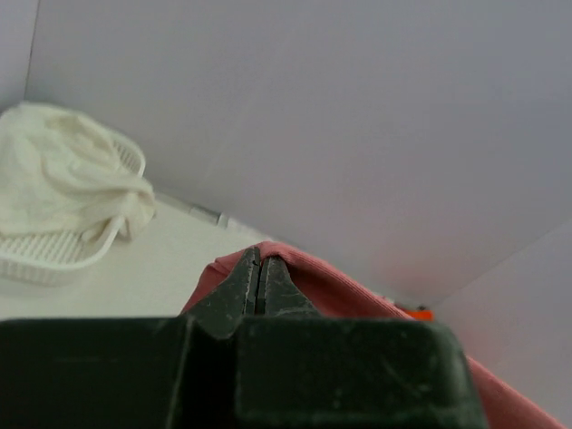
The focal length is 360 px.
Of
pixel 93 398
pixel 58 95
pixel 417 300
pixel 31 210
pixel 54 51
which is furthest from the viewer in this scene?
pixel 417 300

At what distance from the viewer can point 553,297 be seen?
33.71 inches

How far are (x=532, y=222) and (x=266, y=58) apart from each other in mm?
786

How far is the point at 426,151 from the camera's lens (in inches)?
30.85

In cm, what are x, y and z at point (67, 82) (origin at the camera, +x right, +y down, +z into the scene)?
(-41.4, -25.0, 66.2)

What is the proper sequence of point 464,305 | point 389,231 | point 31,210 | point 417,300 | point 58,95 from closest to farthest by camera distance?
point 31,210, point 58,95, point 389,231, point 464,305, point 417,300

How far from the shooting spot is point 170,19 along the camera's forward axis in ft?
1.97

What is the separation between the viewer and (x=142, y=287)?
625 mm

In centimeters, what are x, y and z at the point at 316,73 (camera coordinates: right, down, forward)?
(5.8, -26.5, 67.1)

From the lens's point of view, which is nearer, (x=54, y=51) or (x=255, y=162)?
(x=54, y=51)

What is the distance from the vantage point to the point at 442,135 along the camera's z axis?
2.489ft

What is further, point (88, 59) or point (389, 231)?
point (389, 231)

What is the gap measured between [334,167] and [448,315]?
2.029 ft

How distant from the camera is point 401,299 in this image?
1131mm

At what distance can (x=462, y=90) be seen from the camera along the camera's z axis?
695mm

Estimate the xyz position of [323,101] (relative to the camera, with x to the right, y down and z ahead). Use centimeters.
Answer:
(7.3, -22.4, 70.6)

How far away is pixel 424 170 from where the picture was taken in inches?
32.13

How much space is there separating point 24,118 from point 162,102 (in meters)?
0.23

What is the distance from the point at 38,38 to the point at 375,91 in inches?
24.21

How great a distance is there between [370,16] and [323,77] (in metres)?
0.13

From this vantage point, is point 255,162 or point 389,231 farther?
point 389,231

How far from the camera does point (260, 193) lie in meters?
0.86

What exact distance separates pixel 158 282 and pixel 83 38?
450mm
